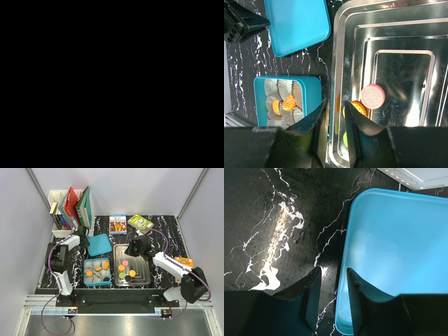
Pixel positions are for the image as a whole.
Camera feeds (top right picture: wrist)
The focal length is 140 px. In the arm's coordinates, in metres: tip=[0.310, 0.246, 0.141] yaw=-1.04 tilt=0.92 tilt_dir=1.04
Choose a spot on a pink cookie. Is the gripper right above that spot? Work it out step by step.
Pink cookie: at (372, 97)
Where the gripper would land: (372, 90)
Gap right in the image ≈ 0.002 m
Gap up in the image ≈ -0.013 m
Image right, in the arm's axes = (cos(yaw), sin(yaw)) = (cos(-1.04), sin(-1.04)) = (0.506, -0.862)
Image up, in the arm's axes = (-sin(yaw), cos(yaw)) = (0.862, 0.506)
Move = gap right * image right + gap up * image up = 0.002 * (0.506, -0.862) + (-0.013) * (0.862, 0.506) = (-0.010, -0.008) m
Target = tip + move = (0.310, 0.246) + (-0.010, -0.008) = (0.300, 0.238) m
Length of the move = sqrt((-0.010)^2 + (-0.008)^2) = 0.013 m
Lined up (within 0.02 m)? 0.013 < 0.02, so yes
